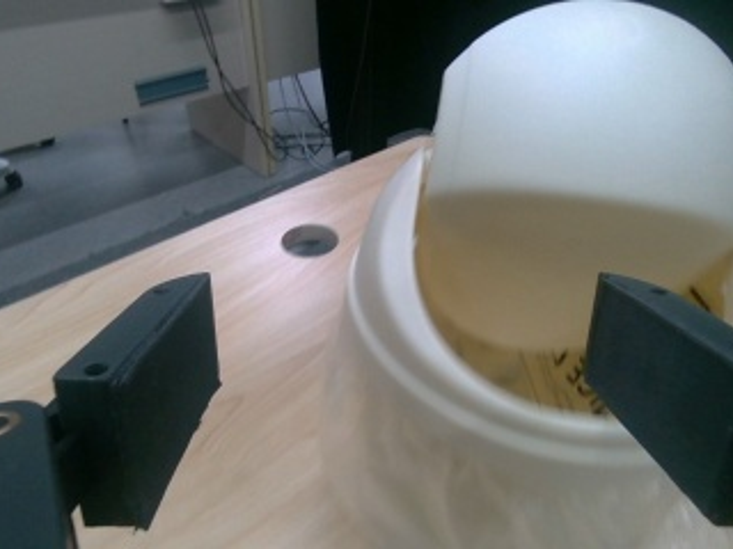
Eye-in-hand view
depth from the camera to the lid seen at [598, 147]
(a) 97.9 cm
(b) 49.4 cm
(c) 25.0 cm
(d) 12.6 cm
d

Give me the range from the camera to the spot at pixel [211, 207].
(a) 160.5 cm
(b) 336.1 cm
a

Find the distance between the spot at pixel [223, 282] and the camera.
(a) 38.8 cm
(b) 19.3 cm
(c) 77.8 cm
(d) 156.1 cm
a

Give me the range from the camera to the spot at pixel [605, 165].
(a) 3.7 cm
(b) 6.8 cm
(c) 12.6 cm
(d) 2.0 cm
c

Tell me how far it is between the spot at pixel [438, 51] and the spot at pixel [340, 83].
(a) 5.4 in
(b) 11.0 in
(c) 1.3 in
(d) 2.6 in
b

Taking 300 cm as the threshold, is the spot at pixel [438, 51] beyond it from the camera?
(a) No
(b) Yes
a

